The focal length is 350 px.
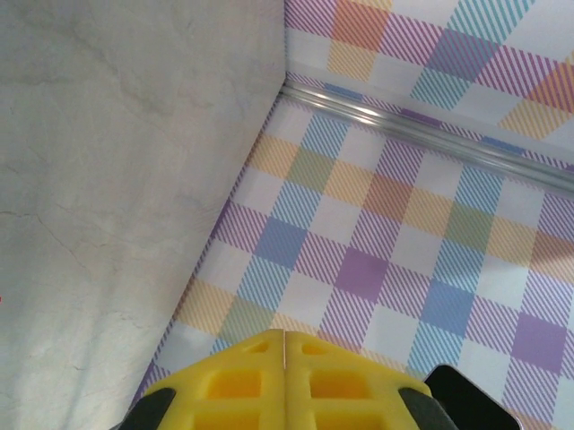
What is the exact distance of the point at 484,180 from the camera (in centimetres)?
75.7

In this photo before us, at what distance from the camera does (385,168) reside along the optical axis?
0.77m

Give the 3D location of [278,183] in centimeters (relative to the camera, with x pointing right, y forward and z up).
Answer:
(-0.7, 76.5, 7.2)

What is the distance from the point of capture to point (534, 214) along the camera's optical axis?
73.3 centimetres

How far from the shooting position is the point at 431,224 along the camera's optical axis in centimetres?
73.3

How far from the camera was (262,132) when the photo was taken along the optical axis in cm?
80.0

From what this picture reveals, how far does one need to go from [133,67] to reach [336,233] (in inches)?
20.86

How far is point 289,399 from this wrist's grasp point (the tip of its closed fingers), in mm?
33

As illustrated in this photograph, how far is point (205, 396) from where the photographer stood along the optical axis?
0.06 metres

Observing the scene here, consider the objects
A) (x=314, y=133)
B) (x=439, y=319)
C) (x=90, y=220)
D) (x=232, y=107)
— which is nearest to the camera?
(x=90, y=220)

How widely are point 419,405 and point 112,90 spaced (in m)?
0.29

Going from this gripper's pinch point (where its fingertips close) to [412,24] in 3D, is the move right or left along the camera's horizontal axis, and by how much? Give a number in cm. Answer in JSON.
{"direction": "right", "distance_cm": 20.6}

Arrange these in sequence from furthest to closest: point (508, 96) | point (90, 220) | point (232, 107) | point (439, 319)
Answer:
point (439, 319) > point (508, 96) > point (232, 107) > point (90, 220)

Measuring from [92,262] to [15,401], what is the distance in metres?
0.13

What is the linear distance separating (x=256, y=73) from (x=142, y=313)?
0.41 m

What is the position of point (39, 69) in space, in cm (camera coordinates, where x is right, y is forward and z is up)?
(-14.3, 20.5, 8.7)

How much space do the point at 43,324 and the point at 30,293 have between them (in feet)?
0.14

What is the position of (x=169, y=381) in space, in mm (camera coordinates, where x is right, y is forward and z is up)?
(-21, 64, -30)

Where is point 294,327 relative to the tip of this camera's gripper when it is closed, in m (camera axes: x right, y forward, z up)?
(0.024, 0.586, -0.180)

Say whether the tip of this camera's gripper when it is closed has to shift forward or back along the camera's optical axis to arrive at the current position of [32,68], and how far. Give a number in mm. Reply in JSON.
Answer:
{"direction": "forward", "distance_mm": 109}

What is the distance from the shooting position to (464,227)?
28.72 inches

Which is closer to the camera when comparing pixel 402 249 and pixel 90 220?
pixel 90 220

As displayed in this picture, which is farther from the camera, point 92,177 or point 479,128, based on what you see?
point 479,128

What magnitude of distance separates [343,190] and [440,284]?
27.3 cm

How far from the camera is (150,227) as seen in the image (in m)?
0.41

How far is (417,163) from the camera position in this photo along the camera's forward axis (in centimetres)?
77.2

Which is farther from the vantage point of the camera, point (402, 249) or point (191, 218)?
point (402, 249)
